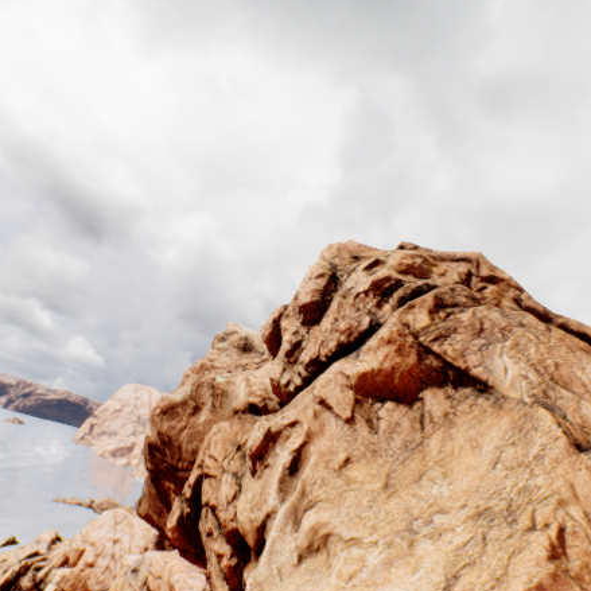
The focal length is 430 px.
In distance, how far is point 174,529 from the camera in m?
23.8

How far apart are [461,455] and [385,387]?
4387 mm

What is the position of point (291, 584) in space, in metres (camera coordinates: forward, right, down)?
(15.26, -0.23, 9.93)

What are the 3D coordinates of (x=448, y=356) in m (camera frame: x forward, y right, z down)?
(22.58, 7.47, 3.04)

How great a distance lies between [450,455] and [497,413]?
3317 mm

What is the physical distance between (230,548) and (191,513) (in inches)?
186

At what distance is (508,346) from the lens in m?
23.2

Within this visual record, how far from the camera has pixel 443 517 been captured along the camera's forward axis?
54.7 feet

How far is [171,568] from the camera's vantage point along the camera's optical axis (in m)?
30.7

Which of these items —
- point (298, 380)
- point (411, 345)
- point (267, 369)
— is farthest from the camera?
point (267, 369)

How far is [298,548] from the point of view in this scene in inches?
646

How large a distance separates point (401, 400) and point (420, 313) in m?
4.79

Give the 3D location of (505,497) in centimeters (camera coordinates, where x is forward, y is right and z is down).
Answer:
(1689, 746, 732)

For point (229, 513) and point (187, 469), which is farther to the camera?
point (187, 469)

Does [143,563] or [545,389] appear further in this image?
[143,563]

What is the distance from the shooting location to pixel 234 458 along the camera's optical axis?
75.8 ft

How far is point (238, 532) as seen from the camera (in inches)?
809

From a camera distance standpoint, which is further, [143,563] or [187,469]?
[143,563]

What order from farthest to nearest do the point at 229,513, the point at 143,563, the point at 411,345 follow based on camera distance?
the point at 143,563, the point at 411,345, the point at 229,513

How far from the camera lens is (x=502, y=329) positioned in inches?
956

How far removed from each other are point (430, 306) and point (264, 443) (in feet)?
37.6

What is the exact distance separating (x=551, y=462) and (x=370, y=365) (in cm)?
779

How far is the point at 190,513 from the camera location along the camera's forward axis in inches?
958
